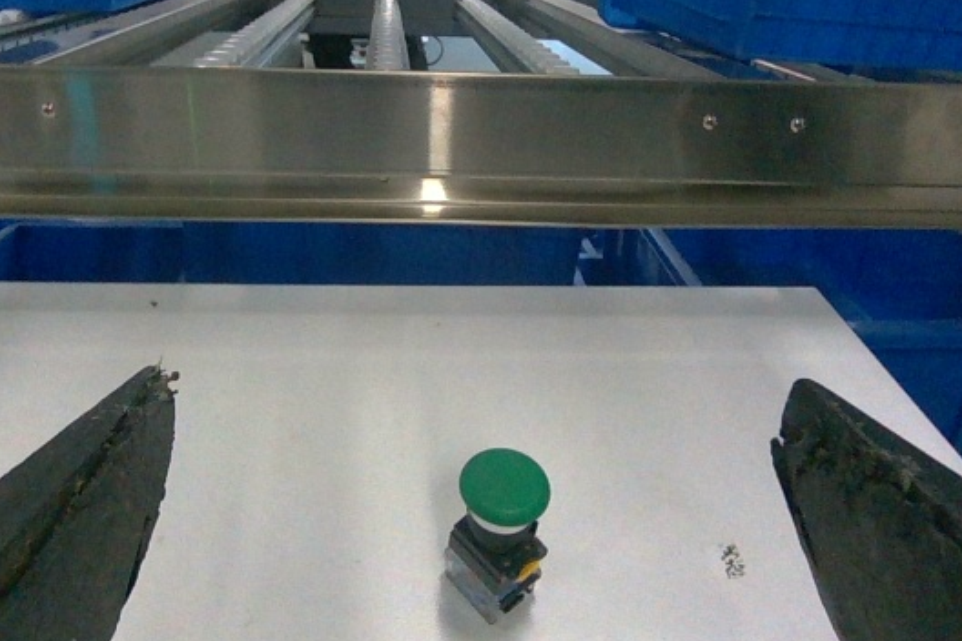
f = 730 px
> How far would my fingertips travel in a straight line to get to the green button at column 503, row 512? Answer in centimetres. Just the number.
22.4
